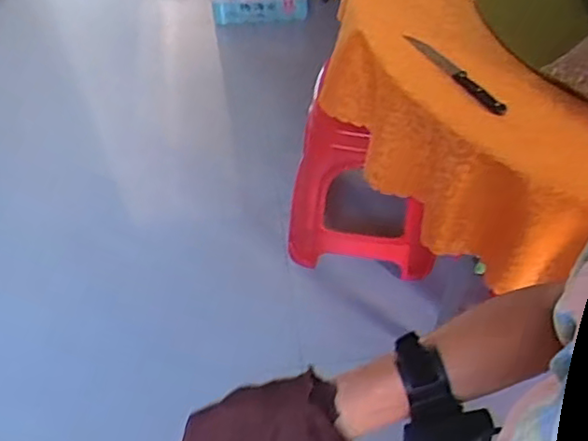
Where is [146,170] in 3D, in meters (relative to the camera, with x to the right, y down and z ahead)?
(-0.526, -0.177, 2.229)

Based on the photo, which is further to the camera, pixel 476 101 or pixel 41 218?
pixel 41 218

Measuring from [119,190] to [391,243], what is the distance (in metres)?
1.11

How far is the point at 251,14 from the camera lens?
227.3 centimetres

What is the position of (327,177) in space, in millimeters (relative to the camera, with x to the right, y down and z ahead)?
(78, -99, 1469)

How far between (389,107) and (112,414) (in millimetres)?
1754

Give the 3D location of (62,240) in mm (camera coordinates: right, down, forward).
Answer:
(-826, 71, 2233)

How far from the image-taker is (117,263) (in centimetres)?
229.5

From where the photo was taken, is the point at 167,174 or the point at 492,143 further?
the point at 167,174

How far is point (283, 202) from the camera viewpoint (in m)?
2.18

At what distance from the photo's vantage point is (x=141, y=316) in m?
2.37

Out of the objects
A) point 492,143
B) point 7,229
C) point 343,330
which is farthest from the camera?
point 7,229

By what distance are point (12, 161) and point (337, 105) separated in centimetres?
136.3

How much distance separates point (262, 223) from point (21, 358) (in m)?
0.96

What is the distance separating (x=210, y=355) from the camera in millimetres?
2454

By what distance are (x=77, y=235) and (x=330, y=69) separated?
4.554ft

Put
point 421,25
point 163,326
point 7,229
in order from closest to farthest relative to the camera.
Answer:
point 421,25, point 7,229, point 163,326

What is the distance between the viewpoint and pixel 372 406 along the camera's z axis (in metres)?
0.51

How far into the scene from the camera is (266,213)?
2.22m

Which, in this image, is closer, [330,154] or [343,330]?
[330,154]

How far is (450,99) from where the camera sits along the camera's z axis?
1.01m

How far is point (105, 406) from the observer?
232.6 centimetres

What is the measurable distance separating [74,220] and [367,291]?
45.86 inches
